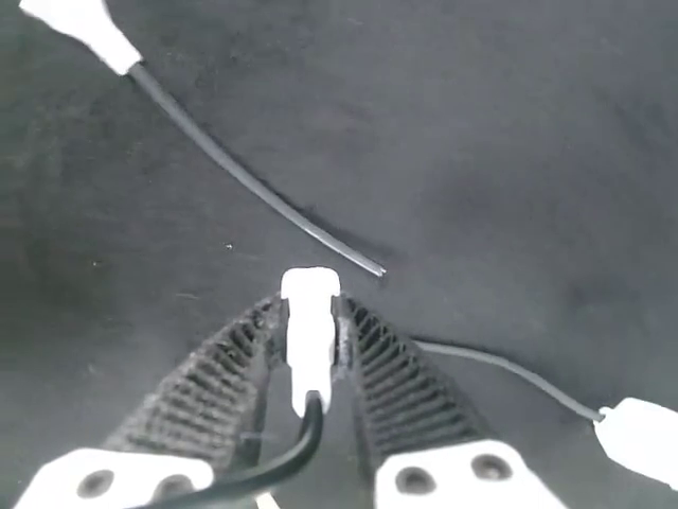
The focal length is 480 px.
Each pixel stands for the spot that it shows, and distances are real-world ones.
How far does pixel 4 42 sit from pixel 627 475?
1.176 feet

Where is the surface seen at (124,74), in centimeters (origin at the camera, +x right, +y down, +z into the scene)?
(-9.2, -7.5, 19.9)

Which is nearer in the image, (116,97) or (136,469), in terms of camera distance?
(136,469)

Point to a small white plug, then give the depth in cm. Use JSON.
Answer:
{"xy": [309, 351], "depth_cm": 11.8}

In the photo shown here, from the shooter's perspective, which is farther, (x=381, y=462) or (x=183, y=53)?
(x=183, y=53)

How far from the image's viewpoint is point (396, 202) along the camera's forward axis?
0.215m

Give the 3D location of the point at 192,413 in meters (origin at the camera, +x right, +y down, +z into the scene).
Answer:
(-0.029, 0.029, 0.089)

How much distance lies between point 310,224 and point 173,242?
6.2cm

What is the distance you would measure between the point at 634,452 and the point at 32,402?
29.2 cm

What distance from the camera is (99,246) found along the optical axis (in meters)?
0.213

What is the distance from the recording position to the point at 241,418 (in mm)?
89

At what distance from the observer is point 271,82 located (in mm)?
201

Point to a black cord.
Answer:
(298, 459)

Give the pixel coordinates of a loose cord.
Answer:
(255, 191)

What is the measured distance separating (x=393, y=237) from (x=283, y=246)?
50mm

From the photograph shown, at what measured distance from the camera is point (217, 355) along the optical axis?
0.104 m

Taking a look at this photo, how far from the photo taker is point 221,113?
20.3 centimetres

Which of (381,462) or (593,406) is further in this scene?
(593,406)

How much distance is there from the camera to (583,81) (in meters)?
0.209

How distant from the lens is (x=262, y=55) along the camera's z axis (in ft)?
0.653
